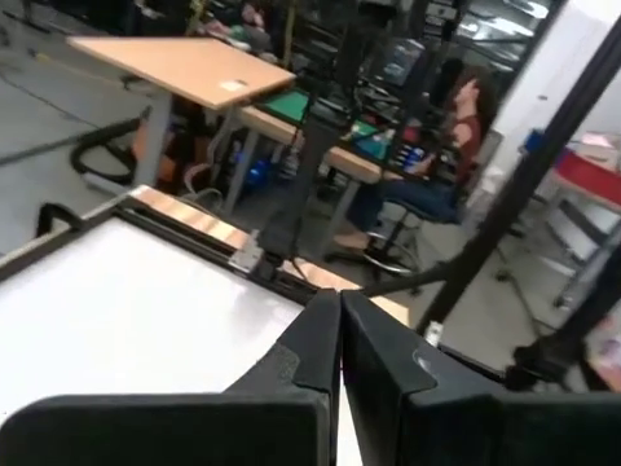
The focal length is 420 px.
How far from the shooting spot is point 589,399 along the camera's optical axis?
36 millimetres

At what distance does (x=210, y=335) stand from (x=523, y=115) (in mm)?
4181

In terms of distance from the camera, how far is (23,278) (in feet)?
2.25

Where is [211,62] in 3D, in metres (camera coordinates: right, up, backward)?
(-0.554, 0.950, -2.325)

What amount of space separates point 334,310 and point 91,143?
302.1 centimetres

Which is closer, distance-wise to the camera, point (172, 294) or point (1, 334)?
point (1, 334)

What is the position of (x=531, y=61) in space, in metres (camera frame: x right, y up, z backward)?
(2.028, 1.579, -3.887)

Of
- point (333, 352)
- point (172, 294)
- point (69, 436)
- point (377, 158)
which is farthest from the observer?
point (377, 158)

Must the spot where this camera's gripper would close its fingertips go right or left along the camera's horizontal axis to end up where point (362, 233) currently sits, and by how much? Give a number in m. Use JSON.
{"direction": "right", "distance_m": 0.335}

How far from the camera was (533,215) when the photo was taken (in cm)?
465.0

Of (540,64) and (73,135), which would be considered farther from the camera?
(540,64)

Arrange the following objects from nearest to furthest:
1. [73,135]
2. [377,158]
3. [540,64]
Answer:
[377,158]
[73,135]
[540,64]

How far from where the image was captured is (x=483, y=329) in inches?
114.85

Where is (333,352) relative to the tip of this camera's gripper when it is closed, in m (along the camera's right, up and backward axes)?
(-0.004, 0.000, 0.038)

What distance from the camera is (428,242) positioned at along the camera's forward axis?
352.5 centimetres

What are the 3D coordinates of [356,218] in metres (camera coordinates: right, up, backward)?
(0.292, 0.095, -2.706)

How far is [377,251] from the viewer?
2.90 metres

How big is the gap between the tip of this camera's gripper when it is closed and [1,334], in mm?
670

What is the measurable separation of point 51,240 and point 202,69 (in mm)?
1649

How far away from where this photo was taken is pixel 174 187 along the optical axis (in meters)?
2.51

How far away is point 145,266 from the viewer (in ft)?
2.77

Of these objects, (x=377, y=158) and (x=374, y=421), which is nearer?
(x=374, y=421)

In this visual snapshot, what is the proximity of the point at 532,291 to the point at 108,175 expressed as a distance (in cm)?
367.1

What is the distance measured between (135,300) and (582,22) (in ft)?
14.63

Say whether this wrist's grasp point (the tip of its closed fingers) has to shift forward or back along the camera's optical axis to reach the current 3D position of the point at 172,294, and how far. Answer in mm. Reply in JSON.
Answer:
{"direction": "forward", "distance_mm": 695}

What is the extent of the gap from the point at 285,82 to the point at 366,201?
920mm

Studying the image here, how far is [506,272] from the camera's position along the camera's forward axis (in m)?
4.07
